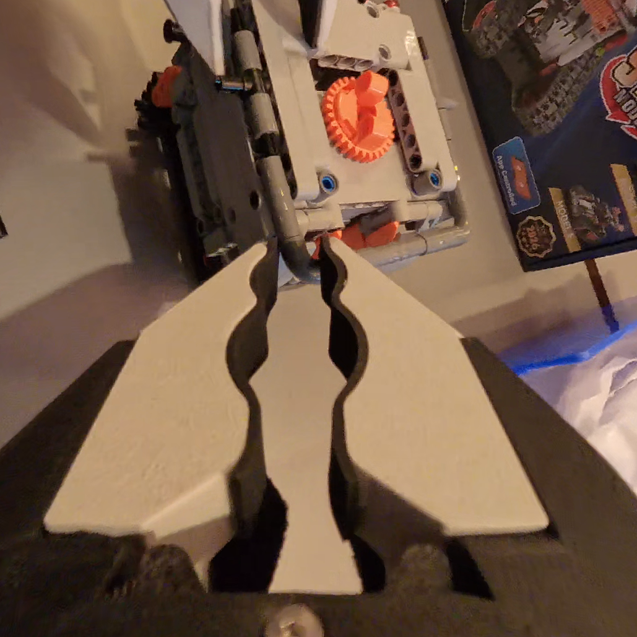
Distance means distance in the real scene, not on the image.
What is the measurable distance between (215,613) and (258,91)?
0.133 metres

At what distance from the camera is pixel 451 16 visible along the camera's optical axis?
379 millimetres

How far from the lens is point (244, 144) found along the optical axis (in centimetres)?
14.9

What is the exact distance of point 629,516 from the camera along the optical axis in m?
0.068

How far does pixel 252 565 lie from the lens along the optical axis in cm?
23.1

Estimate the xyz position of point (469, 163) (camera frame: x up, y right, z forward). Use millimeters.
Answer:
(118, 112, 373)

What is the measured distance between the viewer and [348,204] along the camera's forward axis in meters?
0.167

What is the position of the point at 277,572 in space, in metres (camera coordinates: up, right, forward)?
(-0.117, -0.020, 0.238)

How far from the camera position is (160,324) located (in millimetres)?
97

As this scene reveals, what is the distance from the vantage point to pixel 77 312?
7.92 inches

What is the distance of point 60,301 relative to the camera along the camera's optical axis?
198 millimetres

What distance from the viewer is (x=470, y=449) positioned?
76 mm

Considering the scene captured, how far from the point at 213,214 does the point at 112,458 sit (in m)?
0.126

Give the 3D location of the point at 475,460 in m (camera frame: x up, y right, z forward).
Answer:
(-0.020, 0.022, 0.074)
